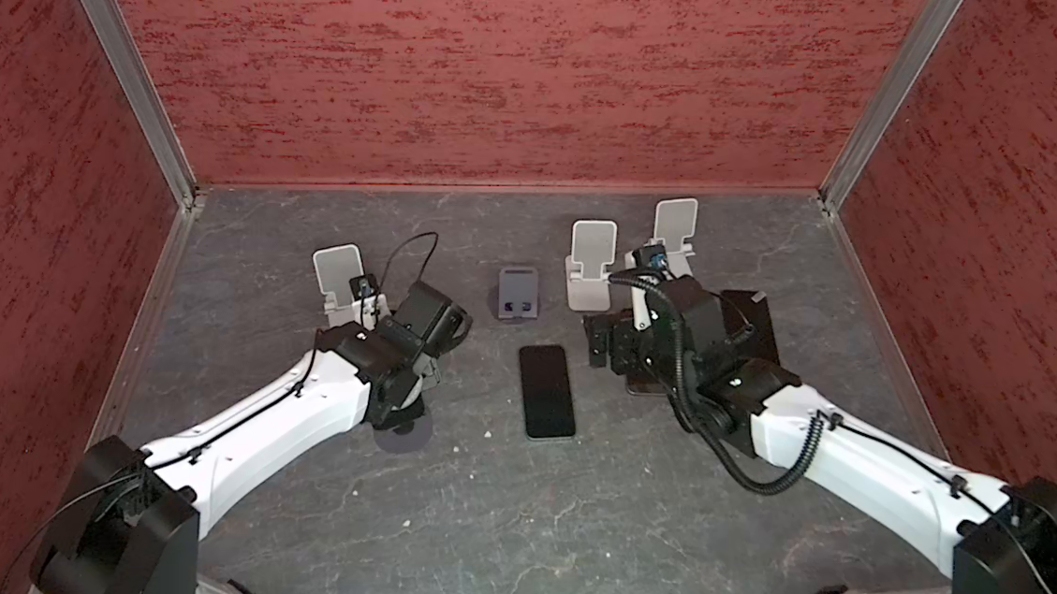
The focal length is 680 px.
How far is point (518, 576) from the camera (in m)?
0.825
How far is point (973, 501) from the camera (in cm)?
45.9
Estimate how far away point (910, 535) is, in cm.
48.8
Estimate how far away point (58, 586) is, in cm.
44.7
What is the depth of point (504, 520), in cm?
86.5
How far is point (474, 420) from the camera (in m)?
0.954
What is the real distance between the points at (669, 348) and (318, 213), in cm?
74.6
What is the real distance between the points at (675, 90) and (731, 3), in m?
0.164
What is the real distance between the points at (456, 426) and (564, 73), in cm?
56.1
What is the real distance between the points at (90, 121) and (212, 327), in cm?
34.6
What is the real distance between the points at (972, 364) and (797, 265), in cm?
28.5
